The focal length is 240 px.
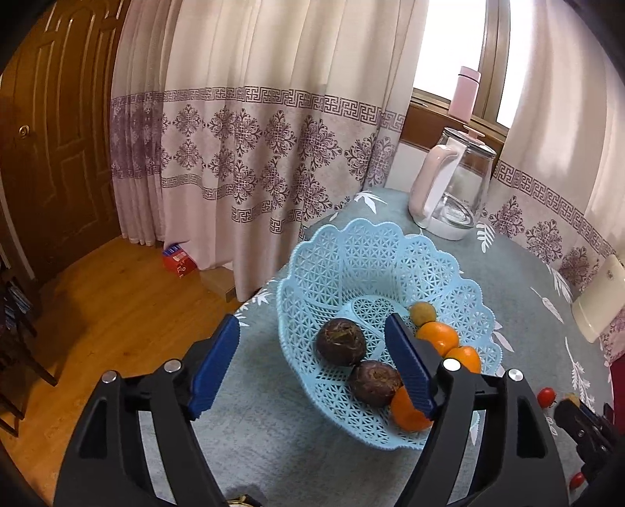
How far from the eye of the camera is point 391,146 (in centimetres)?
55.6

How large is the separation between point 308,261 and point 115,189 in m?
1.42

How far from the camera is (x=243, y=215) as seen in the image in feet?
2.56

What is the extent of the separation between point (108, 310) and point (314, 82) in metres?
1.30

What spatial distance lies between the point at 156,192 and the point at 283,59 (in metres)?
0.97

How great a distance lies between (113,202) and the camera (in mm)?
1143

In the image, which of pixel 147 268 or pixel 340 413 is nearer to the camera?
pixel 340 413

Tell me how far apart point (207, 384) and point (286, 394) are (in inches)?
4.14

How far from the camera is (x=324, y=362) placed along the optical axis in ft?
0.57

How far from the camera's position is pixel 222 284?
1.09m

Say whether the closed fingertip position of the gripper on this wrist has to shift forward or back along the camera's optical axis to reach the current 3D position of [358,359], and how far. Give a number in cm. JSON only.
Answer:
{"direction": "forward", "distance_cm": 4.0}

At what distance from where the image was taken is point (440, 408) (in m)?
0.06

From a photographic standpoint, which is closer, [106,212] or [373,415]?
[373,415]

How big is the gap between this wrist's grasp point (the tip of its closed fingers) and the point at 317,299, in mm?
80

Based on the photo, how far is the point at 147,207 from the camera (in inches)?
43.46

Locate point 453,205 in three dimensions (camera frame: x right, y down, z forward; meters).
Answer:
(0.281, -0.099, 0.405)

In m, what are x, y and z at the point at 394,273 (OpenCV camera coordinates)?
(0.093, 0.019, 0.254)

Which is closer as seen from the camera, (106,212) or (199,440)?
(199,440)

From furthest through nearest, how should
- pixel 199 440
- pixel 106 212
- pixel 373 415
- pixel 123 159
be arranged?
pixel 106 212 → pixel 123 159 → pixel 373 415 → pixel 199 440

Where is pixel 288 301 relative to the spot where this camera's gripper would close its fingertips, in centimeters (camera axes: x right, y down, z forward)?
(-1.5, -0.2, 3.9)

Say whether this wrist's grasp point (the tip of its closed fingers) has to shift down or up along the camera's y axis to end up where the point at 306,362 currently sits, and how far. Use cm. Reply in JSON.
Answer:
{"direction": "down", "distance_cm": 4.0}

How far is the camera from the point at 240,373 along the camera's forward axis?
165mm

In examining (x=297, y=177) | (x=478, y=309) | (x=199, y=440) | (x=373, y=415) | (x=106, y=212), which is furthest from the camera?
(x=106, y=212)

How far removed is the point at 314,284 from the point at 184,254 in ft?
3.82

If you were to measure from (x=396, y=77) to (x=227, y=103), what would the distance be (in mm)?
573

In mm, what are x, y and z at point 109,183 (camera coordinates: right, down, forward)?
(-1248, -450, 1062)

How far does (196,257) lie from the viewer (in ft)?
3.73
